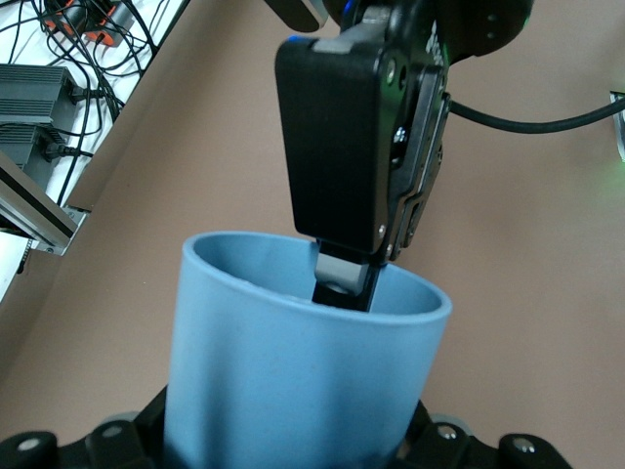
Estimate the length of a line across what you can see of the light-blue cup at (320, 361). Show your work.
Real span ≈ 6.7 cm
Endpoints: (172, 346), (427, 373)
Span in pixels = sqrt((427 - 172)^2 + (373 - 346)^2) = 256 px
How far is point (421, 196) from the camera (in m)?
0.158
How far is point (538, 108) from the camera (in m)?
0.753
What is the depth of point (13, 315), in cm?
49.8
